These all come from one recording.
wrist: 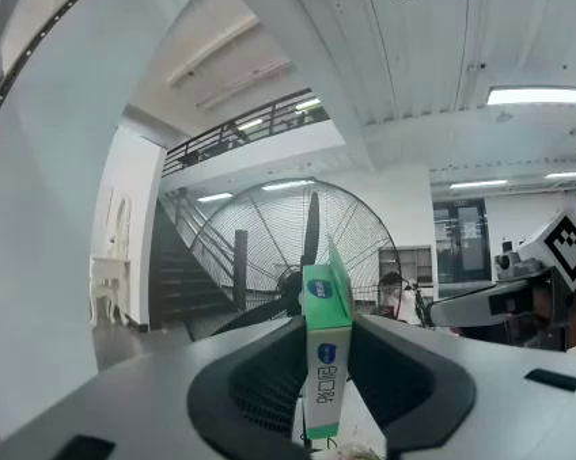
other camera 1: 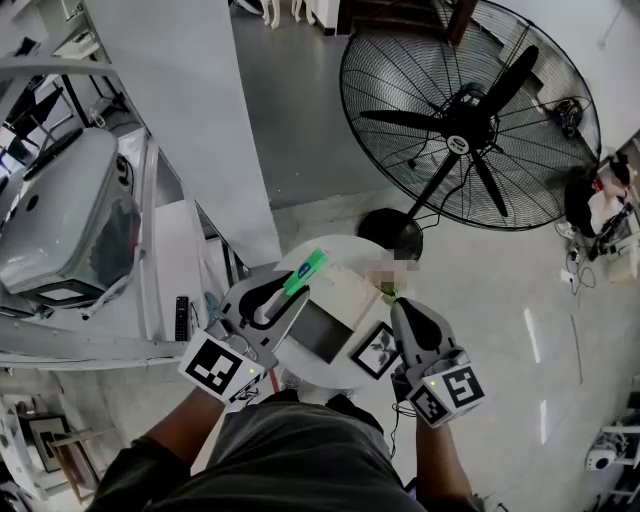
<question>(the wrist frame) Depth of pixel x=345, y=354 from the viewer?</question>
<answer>About 9.6 cm</answer>
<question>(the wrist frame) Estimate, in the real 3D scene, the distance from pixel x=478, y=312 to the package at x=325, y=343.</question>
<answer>About 16.4 cm</answer>
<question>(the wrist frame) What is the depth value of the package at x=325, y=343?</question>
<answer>About 9.5 cm</answer>
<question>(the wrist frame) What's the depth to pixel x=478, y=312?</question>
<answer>About 13.7 cm</answer>
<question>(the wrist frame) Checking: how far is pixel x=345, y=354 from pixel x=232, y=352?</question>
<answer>About 5.7 cm</answer>
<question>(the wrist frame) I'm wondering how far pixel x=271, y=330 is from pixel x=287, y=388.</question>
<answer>About 3.2 cm</answer>
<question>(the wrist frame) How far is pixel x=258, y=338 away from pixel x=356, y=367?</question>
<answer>About 5.2 cm</answer>
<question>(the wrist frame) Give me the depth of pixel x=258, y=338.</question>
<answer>About 8.5 cm</answer>
